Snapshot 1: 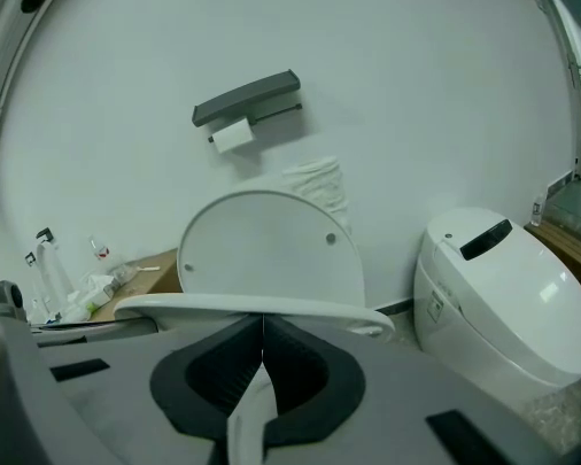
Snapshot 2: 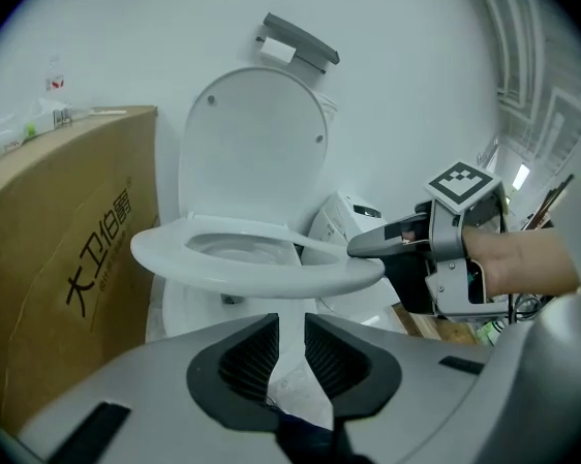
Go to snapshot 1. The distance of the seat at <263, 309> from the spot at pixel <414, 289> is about 757 millimetres.
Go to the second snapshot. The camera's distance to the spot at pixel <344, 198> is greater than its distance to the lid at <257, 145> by 416 millimetres.
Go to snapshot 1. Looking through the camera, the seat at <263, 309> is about 99 millimetres away.
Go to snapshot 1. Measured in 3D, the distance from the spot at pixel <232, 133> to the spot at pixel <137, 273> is 645 millimetres.
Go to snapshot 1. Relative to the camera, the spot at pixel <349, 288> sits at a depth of 298 millimetres.
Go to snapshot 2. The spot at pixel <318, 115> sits 337 millimetres from the camera.
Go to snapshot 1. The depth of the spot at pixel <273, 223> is 267 millimetres.
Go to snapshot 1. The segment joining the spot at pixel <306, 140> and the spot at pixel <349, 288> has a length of 406 millimetres.
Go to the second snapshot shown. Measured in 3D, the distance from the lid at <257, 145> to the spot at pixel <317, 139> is 157 millimetres.
